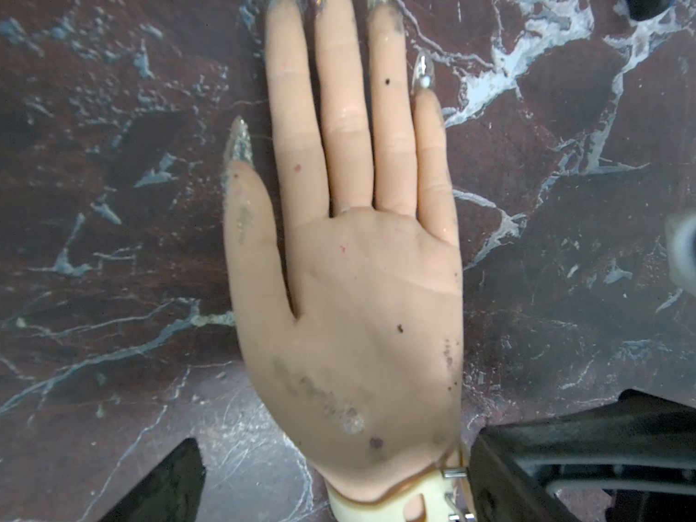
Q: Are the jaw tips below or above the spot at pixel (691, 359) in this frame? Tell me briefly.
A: The jaw tips appear below the spot at pixel (691, 359) in the frame.
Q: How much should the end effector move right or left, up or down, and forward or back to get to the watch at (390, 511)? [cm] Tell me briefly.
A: 2.1 cm to the right, 3.5 cm down and 0.2 cm forward from the fingertips.
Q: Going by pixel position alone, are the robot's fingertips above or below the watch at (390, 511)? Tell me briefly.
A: In the picture, the robot's fingertips are above the watch at (390, 511).
